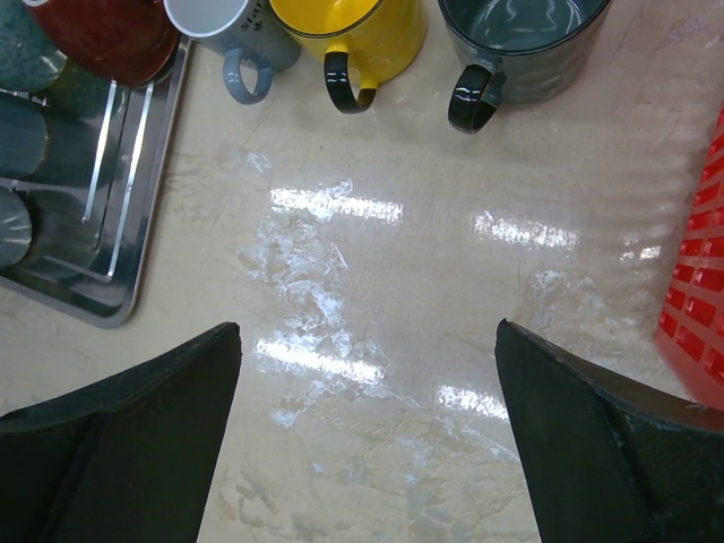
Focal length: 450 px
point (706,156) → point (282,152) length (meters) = 0.29
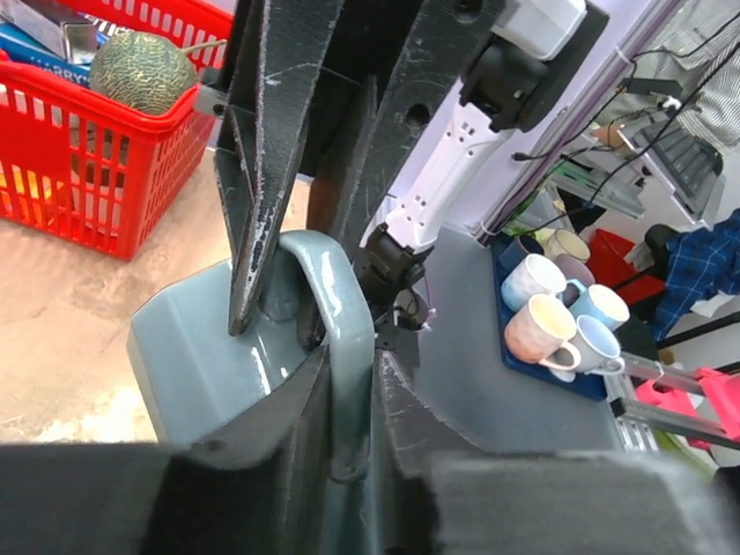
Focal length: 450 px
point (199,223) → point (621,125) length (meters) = 0.64
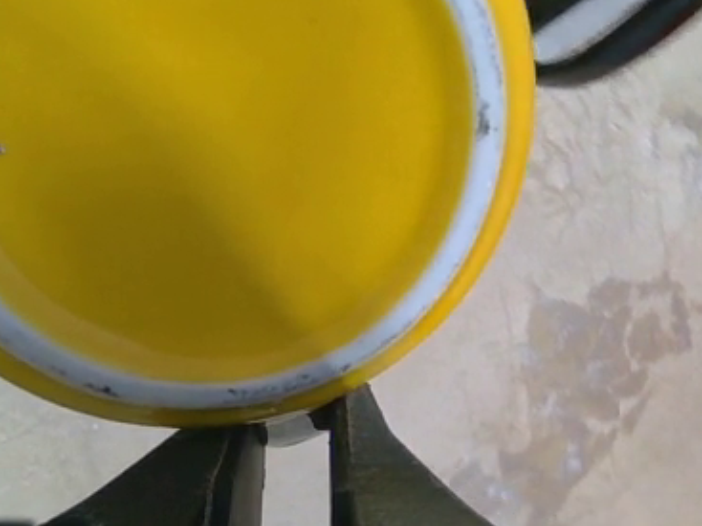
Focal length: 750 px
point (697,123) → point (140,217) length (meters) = 0.24
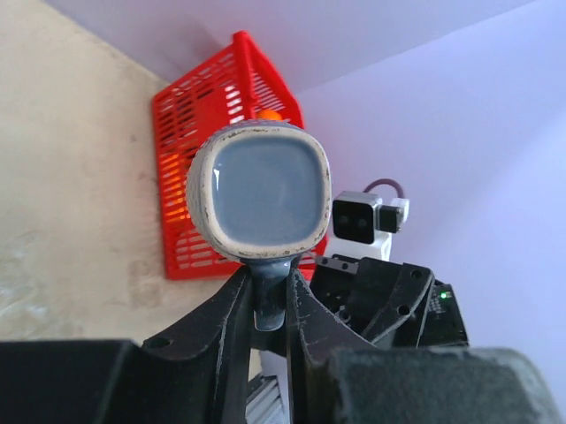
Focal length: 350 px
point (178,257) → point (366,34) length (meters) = 0.63
